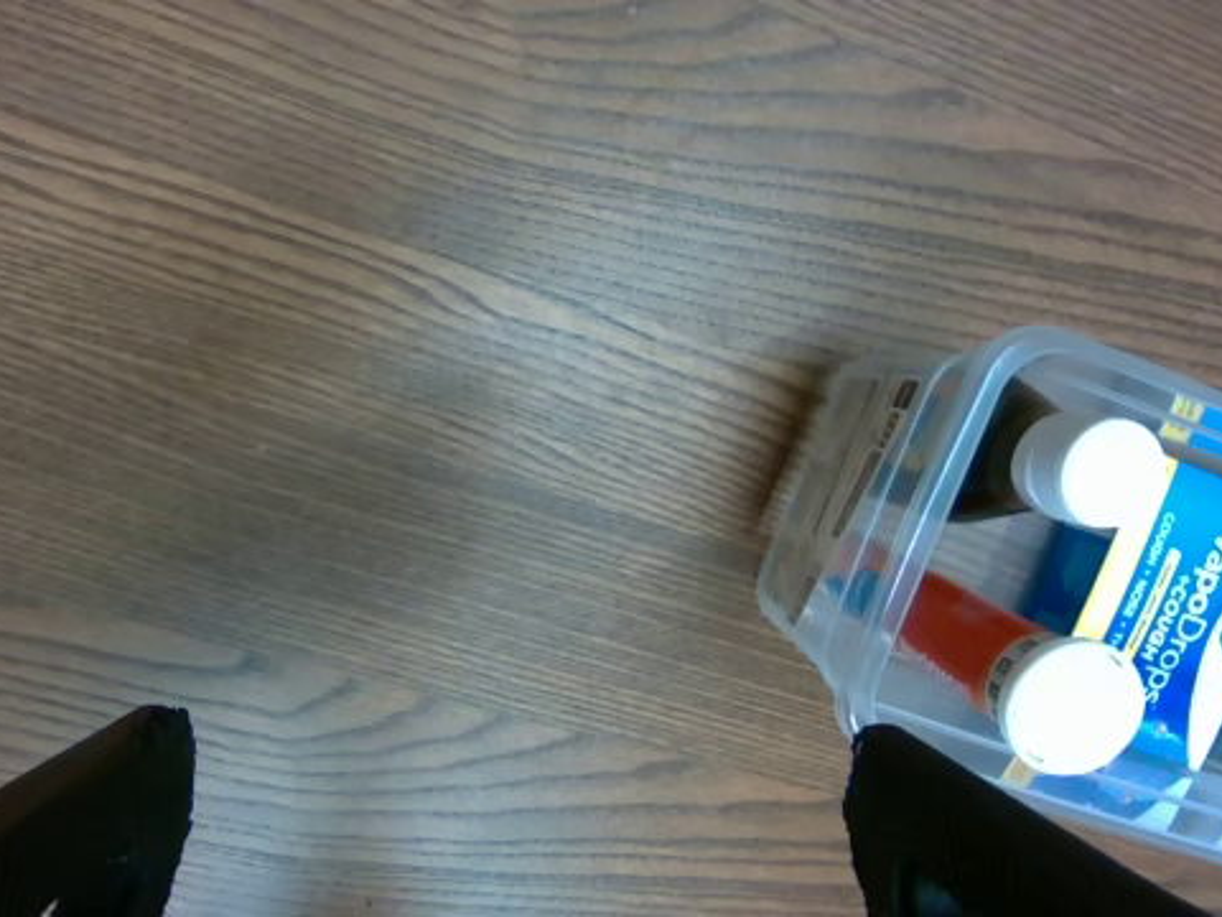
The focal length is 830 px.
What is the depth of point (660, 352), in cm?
31.2
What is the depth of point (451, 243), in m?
0.30
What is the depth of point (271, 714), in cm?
31.6
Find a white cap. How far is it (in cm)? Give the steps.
Position in the image: (1088, 459)
Endpoints: (1082, 527), (1096, 415)
Apparent span = √((1096 − 1082)² + (527 − 415)²) = 113 px
Physical span ≈ 2.9 cm
Depth = focal length × physical span / apparent span = 830 × 2.9 / 113 = 21.3 cm
